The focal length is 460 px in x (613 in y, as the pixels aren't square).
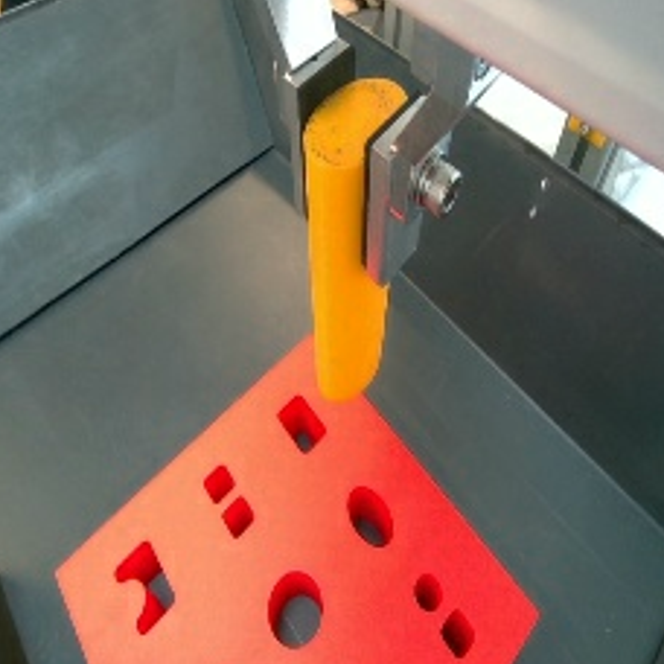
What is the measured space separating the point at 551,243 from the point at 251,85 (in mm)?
386

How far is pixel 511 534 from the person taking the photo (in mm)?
370

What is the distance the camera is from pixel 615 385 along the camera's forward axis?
1.194ft

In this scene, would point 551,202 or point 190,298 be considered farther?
point 190,298

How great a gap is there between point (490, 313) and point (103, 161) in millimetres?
419

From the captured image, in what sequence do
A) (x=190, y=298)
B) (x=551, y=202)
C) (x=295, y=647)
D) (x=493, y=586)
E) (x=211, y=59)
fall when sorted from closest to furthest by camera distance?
(x=493, y=586), (x=295, y=647), (x=551, y=202), (x=190, y=298), (x=211, y=59)

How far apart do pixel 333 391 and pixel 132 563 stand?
0.707 feet

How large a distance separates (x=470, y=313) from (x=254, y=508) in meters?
0.251

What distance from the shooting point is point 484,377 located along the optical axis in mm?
436

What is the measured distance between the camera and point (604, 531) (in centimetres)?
37.1

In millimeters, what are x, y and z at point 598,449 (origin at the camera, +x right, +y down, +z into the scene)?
(229, 76, 391)

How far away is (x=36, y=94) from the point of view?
44.1 cm

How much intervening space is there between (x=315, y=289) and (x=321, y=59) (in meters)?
0.056

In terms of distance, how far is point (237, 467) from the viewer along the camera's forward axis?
34.1 centimetres

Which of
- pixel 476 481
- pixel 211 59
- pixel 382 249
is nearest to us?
pixel 382 249

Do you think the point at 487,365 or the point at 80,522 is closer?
the point at 80,522

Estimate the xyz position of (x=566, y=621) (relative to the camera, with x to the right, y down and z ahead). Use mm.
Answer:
(175, 162, 341)

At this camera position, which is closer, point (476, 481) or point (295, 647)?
point (295, 647)

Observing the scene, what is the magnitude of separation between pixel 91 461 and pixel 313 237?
1.126ft

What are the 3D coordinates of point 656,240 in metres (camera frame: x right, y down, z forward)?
(0.230, -0.049, 0.318)

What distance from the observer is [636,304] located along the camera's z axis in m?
0.335

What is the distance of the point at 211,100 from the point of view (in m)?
0.539

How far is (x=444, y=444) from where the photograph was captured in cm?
40.5
